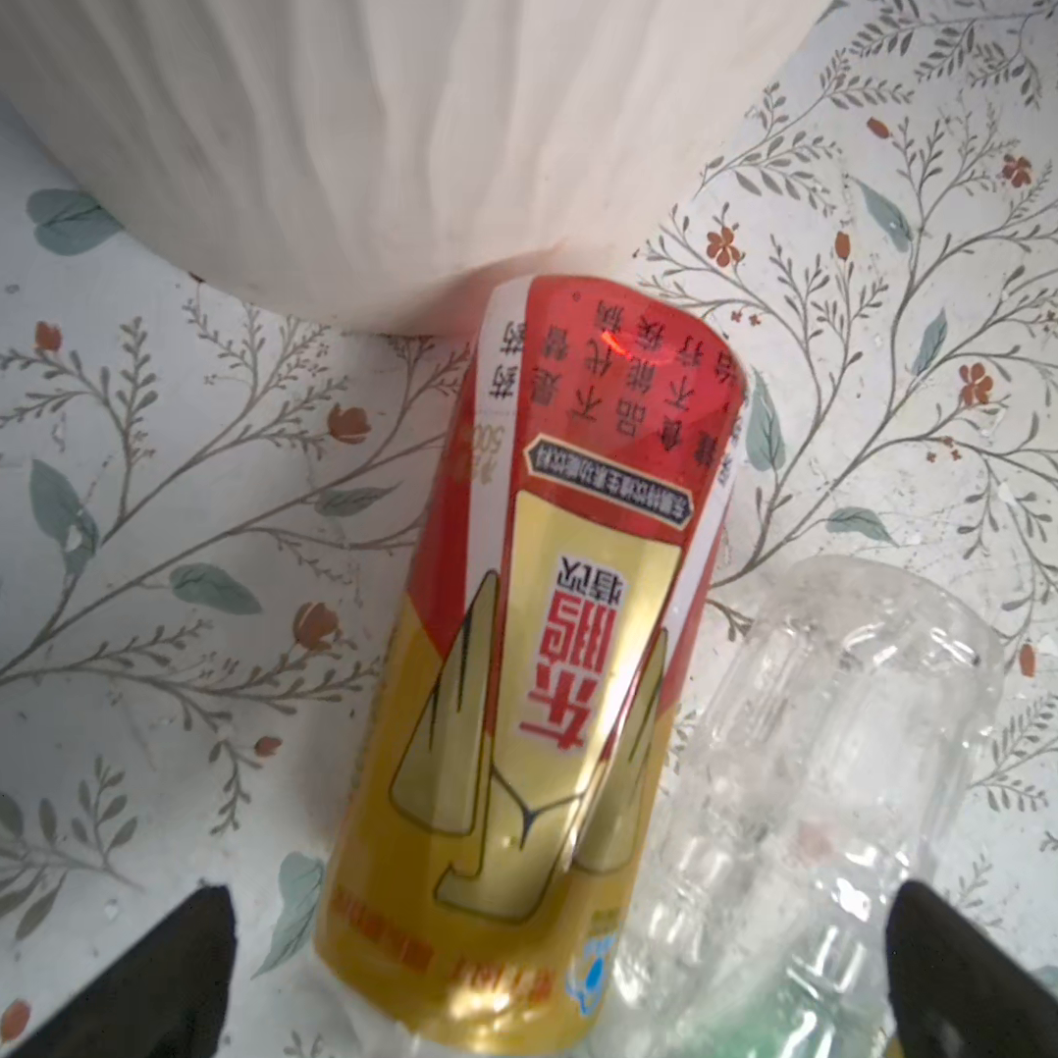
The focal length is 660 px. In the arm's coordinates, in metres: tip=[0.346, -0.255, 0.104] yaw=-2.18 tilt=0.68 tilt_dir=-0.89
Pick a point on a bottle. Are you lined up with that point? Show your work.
Bottle: pixel (481, 871)
Spot straight below the gripper: (520, 874)
Offset right in the image ≈ -0.007 m
Offset up in the image ≈ 0.001 m
Image right, in the arm's axes = (cos(yaw), sin(yaw)) = (cos(-2.18), sin(-2.18)) = (-0.572, -0.820)
Image up, in the arm's axes = (-sin(yaw), cos(yaw)) = (0.820, -0.572)
Move = offset right · image right + offset up · image up = -0.007 · (-0.572, -0.820) + 0.001 · (0.820, -0.572) = (0.005, 0.005) m
Target = tip + move = (0.346, -0.255) + (0.005, 0.005) = (0.351, -0.250) m
Length of the move = √(0.005² + 0.005²) = 0.007 m
Lined up (within 0.02 m)? 0.007 < 0.02, so yes
